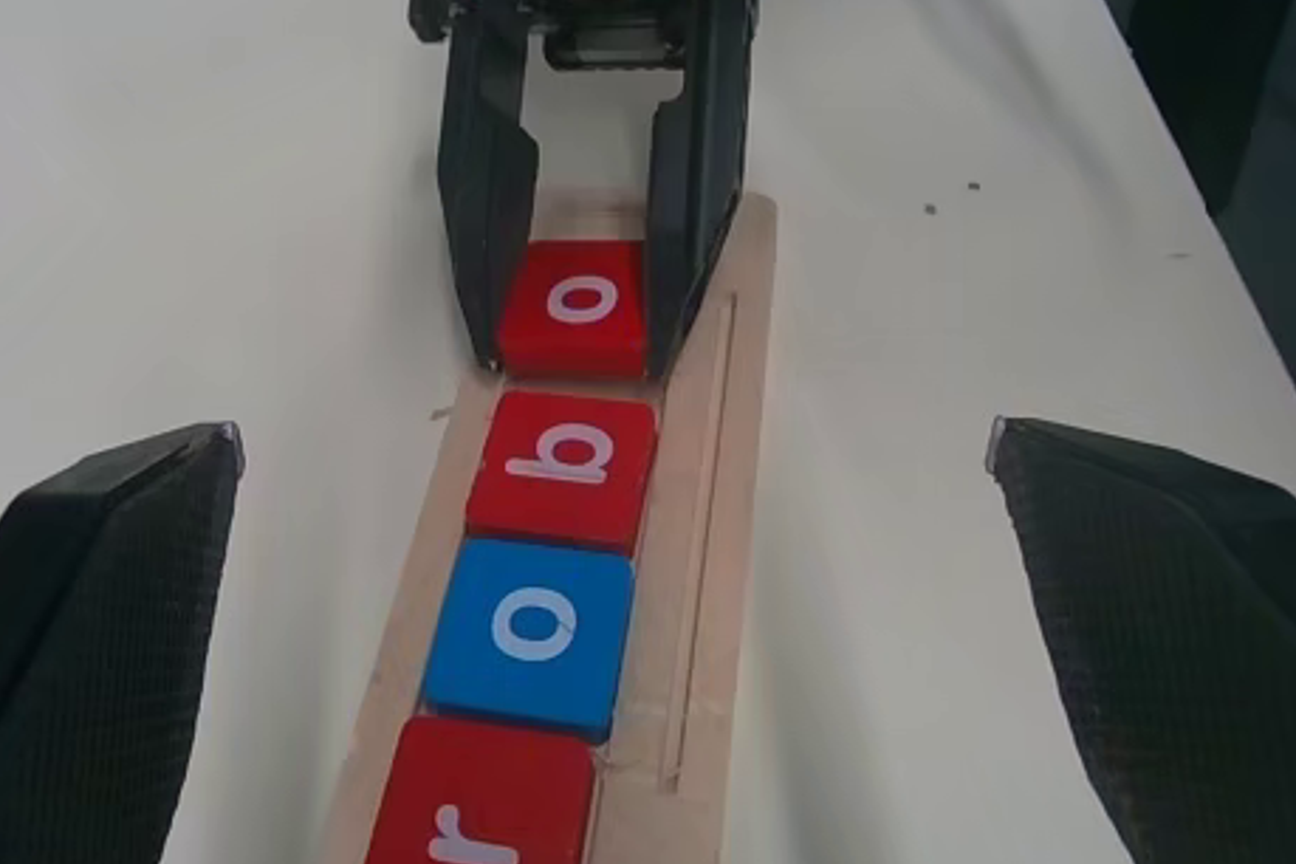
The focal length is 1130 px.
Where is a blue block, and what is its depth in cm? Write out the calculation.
Location: (532, 633)
Opposite edges: (443, 616), (623, 652)
Span in pixels = √((623 − 443)² + (652 − 616)²) = 184 px
Real span ≈ 3.0 cm
Distance = focal length × real span ÷ span in pixels = 1130 × 3.0 ÷ 184 = 18.4 cm
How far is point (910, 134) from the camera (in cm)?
26.7
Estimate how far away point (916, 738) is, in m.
0.17
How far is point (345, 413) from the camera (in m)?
0.23
